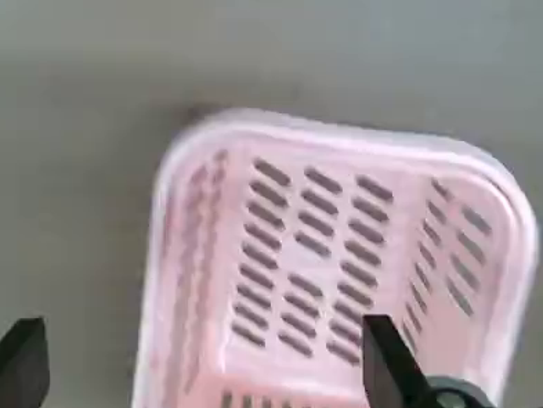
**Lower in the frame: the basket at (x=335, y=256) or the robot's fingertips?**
the robot's fingertips

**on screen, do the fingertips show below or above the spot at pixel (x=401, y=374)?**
above

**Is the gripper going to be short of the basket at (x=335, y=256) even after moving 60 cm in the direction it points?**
no

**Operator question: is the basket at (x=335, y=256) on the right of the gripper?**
yes

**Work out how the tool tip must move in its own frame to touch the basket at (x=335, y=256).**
right by 8.6 cm, down by 8.0 cm and forward by 27.6 cm

